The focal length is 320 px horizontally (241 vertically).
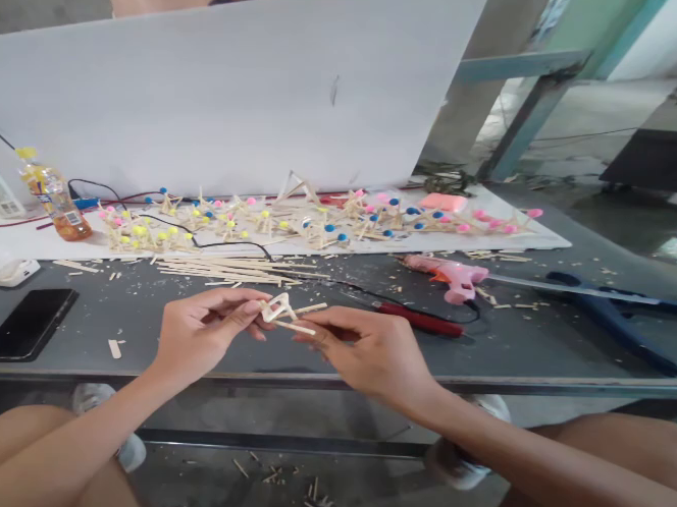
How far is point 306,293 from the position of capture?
0.488 metres

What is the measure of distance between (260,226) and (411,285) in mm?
303

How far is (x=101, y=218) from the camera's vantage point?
637 millimetres

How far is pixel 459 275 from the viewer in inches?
20.61

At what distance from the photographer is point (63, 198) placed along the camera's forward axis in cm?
50.9

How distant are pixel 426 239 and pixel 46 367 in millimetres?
654

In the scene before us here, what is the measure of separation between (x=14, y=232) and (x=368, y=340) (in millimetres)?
820

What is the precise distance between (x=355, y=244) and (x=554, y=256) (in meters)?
0.294

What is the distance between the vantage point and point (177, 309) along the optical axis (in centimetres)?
23.9

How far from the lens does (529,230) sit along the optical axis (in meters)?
0.683

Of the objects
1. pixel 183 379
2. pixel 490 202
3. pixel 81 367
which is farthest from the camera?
pixel 490 202

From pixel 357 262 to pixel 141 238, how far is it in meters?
0.388

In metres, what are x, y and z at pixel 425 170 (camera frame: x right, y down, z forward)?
(0.190, -0.265, 0.978)

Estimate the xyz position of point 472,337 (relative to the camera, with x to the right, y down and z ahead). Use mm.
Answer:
(150, 136, 452)

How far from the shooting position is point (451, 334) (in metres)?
0.433

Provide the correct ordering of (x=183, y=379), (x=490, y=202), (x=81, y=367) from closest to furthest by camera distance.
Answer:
(x=183, y=379) → (x=81, y=367) → (x=490, y=202)

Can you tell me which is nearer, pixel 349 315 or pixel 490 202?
pixel 349 315

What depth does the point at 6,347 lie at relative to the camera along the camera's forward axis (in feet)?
0.961

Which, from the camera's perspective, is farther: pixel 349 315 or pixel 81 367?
pixel 81 367

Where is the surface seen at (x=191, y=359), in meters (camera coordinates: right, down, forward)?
(-0.113, 0.113, 0.231)

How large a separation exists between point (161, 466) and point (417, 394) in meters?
0.941

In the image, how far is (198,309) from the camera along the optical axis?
25.2 cm

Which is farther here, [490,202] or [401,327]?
[490,202]
